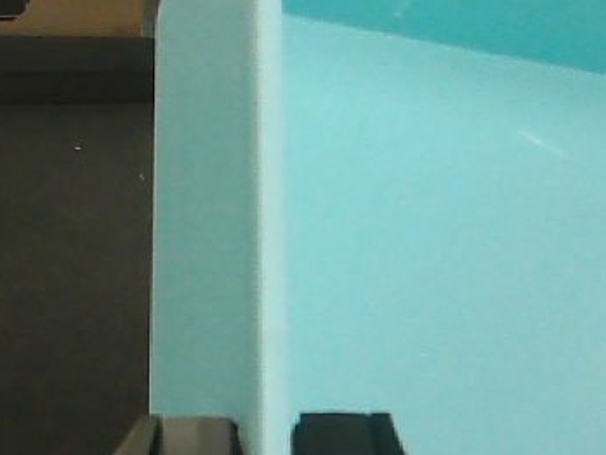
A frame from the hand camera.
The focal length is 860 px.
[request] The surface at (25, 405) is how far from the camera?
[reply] 612 millimetres.
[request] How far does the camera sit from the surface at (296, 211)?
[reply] 218 millimetres.
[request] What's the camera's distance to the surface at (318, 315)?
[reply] 212 millimetres.
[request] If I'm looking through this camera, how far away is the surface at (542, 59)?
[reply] 264 millimetres.
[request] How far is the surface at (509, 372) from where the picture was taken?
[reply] 231 millimetres.
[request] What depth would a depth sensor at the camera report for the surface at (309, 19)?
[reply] 240 millimetres.
